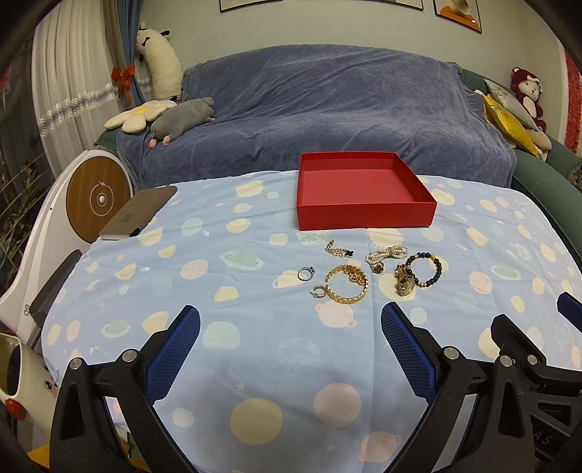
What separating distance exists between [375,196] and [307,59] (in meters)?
1.252

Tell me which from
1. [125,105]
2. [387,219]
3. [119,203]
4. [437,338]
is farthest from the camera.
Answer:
[125,105]

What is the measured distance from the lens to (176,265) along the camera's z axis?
337 mm

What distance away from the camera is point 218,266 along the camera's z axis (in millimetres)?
329

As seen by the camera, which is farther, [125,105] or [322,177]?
[125,105]

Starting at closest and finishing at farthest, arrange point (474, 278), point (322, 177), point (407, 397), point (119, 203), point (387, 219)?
point (407, 397), point (474, 278), point (387, 219), point (322, 177), point (119, 203)

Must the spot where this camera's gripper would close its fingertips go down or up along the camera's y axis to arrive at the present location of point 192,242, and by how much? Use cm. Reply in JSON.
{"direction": "up", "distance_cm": 3.9}

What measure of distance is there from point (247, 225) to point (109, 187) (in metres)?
1.008

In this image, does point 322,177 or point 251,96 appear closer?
point 322,177

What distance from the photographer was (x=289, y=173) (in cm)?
54.2

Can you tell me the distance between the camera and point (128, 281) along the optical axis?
1.034ft

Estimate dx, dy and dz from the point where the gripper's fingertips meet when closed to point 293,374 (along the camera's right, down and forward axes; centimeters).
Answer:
(0.1, 9.8, 7.5)

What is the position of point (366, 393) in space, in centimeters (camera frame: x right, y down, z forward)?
(7.3, 14.8, 18.0)

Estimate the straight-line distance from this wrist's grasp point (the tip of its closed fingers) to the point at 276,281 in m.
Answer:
0.171

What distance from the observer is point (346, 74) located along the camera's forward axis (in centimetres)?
102.8

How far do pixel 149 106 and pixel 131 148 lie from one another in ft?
1.132

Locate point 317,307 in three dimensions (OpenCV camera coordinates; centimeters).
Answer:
(3.0, 7.7, 26.5)

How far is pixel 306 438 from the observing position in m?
0.152

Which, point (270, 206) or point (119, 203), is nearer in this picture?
point (270, 206)

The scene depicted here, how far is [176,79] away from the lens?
49.19 inches

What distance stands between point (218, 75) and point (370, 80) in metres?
1.026

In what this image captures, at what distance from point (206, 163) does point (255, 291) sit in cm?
88.8

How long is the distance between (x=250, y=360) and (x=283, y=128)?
94.4 cm

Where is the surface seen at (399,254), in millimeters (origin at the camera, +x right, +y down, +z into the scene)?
(162, 15, 315)

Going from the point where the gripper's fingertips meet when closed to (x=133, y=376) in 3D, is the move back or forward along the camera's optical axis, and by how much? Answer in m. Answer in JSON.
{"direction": "back", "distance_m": 0.078}

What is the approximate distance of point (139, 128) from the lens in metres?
0.934
